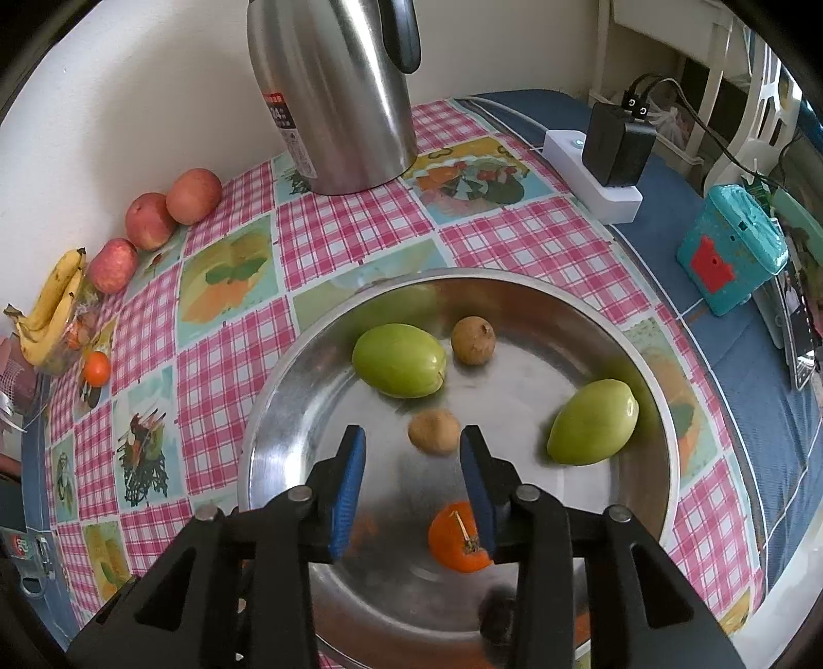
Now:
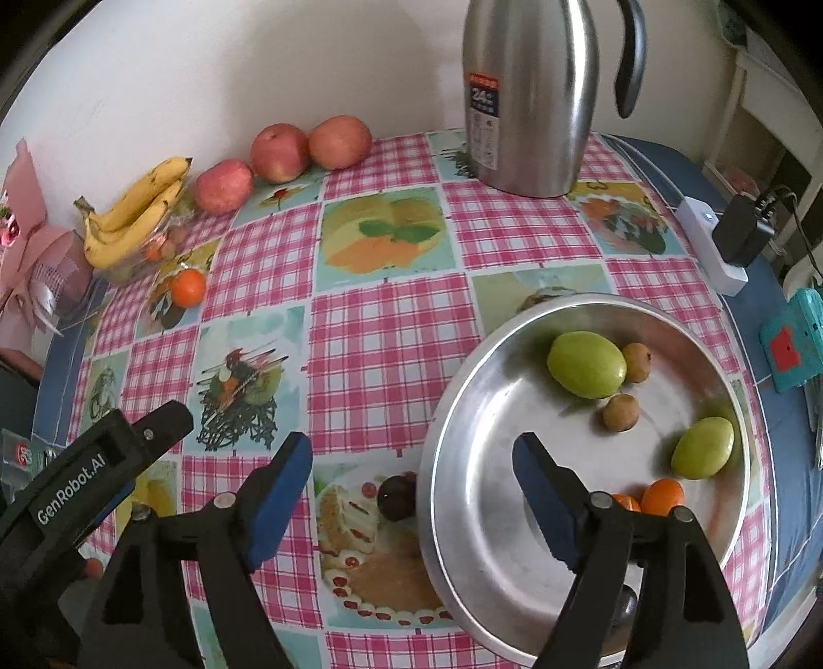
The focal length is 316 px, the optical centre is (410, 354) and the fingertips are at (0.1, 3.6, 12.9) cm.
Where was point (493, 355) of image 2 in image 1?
[287, 378]
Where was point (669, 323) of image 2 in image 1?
[506, 281]
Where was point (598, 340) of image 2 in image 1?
[399, 331]
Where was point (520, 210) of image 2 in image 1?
[346, 210]
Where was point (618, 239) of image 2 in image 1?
[459, 203]
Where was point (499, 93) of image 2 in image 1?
[289, 104]
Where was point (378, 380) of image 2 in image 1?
[224, 419]
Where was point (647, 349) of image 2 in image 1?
[483, 320]
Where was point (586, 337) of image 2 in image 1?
[383, 331]
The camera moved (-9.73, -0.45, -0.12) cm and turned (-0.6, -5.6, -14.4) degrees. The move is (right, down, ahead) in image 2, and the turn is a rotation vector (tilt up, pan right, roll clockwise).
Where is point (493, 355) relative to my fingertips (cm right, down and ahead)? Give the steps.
Match in image 1: (287, 378)
Lens distortion: small
Corrected for the turn = (287, 378) rotated by (0.6, 5.6, 14.4) degrees = (319, 347)
Parallax in x = 319 - 493 = -174 px
Pixels from centre = 319 - 410 = -91 px
Depth = (focal length * move right - pixels from centre * move ahead) / parallax = (316 * (-9.73) - (-91) * (-0.12)) / (-174) = (-3074.68 - 10.92) / (-174) = -3085.6 / (-174) = 17.7 cm
Right of the camera = (x - centre x) * depth / focal length = (493 - 410) * 17.7 / 316 = 4.6 cm
Down from the camera = (y - centre y) * depth / focal length = (355 - 354) * 17.7 / 316 = 0.1 cm
From the fingertips = (right, down, depth) - fingertips = (4.6, 0.1, 17.7) - (0.1, 3.6, 12.9) = (4.5, -3.5, 4.8) cm
Would closing now pinch that exact spot? no
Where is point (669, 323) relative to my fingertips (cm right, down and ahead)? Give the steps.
Match in image 1: (506, 281)
Lens distortion: too large to triangulate
Depth by eye ≈ 15.8 cm
Right of the camera ≈ 17.4 cm
Down from the camera ≈ -2.0 cm
From the fingertips = (right, down, depth) - fingertips = (17.4, -2.0, 15.8) - (0.1, 3.6, 12.9) = (17.3, -5.6, 2.9) cm
Would closing now pinch that exact spot? no
